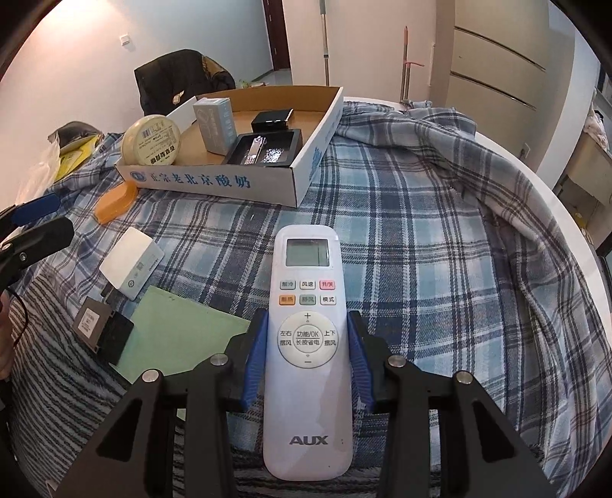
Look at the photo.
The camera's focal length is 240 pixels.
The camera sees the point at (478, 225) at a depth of 155 millimetres.
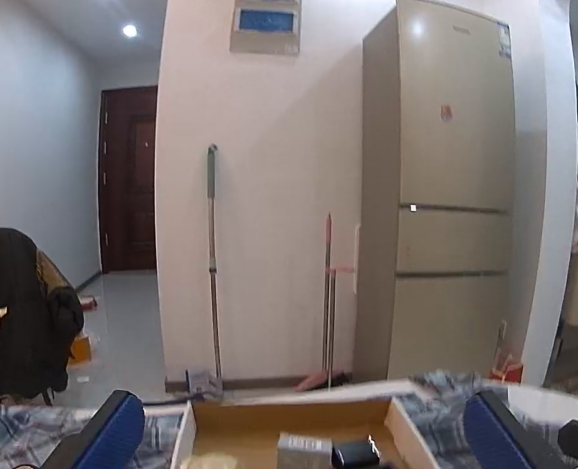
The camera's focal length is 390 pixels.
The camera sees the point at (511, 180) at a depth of 1337 millimetres.
